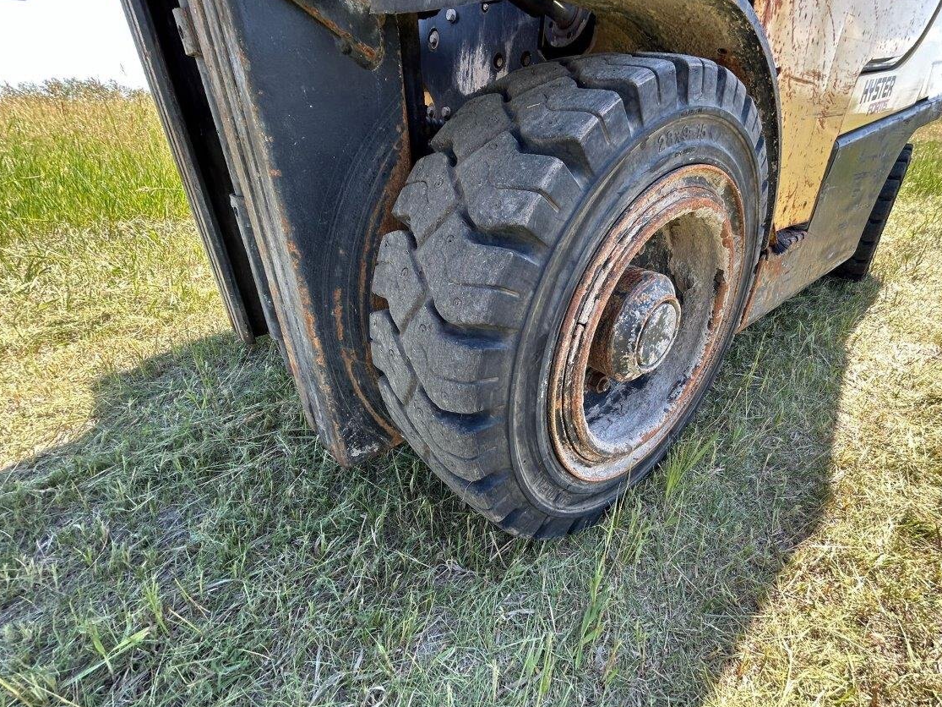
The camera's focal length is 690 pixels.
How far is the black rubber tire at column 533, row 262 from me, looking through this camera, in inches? Around 35.4 in.
